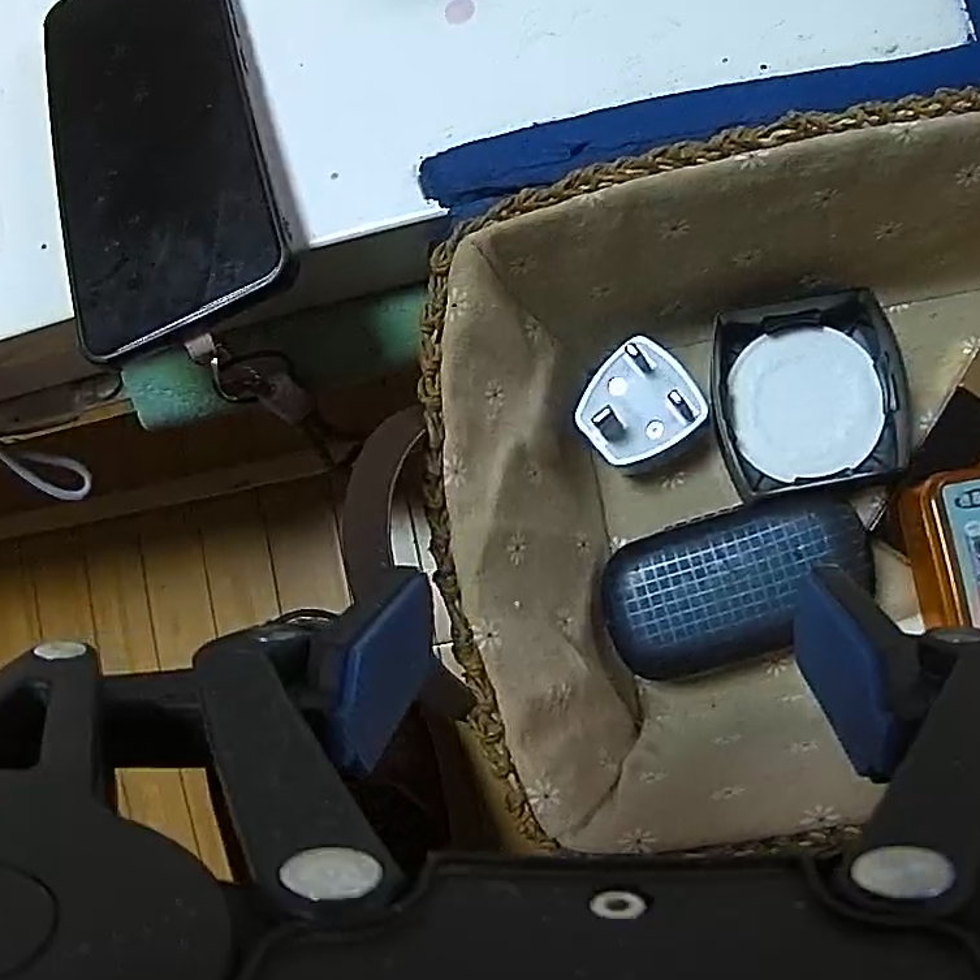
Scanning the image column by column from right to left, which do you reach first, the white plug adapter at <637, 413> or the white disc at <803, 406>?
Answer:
The white disc.
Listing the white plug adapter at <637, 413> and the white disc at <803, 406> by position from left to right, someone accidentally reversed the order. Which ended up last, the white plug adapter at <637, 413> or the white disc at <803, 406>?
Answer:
The white plug adapter.
